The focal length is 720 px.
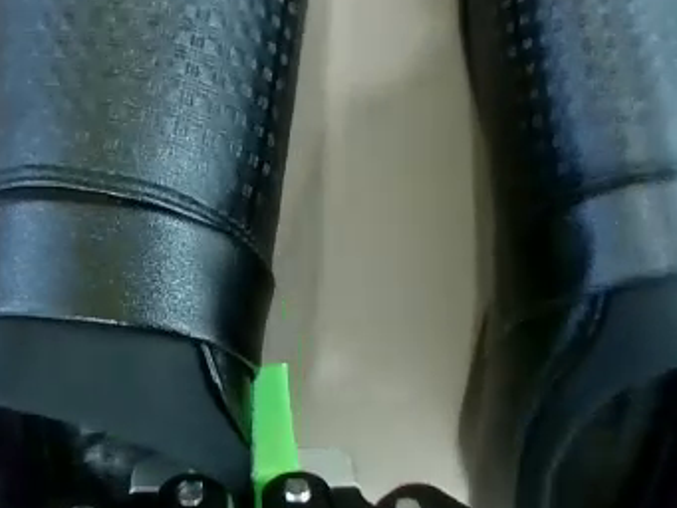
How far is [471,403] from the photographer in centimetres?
25.9

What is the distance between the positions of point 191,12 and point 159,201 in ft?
0.115

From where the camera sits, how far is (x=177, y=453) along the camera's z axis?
107mm

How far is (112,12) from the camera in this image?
0.115 meters

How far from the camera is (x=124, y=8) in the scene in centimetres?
11.5

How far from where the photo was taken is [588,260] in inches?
6.09

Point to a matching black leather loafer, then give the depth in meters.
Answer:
(612, 54), 0.158 meters

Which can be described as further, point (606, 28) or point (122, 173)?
point (606, 28)

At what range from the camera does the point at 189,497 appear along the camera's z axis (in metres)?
0.104

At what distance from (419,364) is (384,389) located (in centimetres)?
1.6

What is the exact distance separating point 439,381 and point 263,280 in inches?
5.37

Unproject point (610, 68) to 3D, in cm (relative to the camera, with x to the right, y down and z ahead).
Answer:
(6.5, -4.2, 15.9)

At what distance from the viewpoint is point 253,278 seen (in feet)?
0.419

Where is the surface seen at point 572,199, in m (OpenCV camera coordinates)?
(0.054, -0.012, 0.160)

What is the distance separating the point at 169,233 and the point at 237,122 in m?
0.025

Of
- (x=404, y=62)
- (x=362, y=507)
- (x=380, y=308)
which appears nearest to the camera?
(x=362, y=507)

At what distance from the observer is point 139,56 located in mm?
115

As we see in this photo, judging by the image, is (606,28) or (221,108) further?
(606,28)
